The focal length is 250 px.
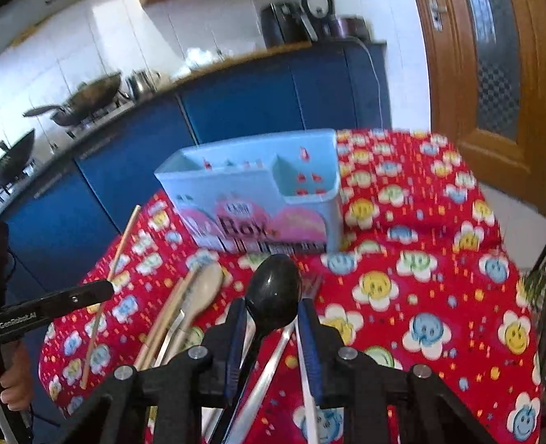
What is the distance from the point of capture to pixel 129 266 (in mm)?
320

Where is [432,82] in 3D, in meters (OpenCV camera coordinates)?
(0.870, -0.788, 1.014)

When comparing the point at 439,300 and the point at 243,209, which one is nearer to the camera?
the point at 439,300

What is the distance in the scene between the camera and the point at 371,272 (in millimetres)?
211

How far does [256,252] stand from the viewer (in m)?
0.28

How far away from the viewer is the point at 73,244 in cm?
62.9

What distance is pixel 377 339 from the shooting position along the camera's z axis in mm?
161

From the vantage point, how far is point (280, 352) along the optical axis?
0.17 metres

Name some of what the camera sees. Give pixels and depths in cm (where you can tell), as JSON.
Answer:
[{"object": "white stick", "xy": [306, 400]}, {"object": "metal fork", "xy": [270, 363], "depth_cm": 16.7}, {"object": "black spoon", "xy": [273, 290], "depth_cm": 11.5}, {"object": "box", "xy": [258, 188], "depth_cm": 21.7}]

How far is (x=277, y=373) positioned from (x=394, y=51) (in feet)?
5.33

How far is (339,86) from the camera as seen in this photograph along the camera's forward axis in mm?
1066

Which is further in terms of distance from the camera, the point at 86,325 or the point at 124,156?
the point at 124,156

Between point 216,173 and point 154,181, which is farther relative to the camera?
point 154,181

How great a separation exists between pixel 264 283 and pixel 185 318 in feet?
0.46

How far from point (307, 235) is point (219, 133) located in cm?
70.3

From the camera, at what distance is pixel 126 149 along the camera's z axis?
2.142ft

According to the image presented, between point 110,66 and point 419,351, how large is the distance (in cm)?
139.8

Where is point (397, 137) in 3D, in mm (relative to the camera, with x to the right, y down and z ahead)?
(236, -165, 418)
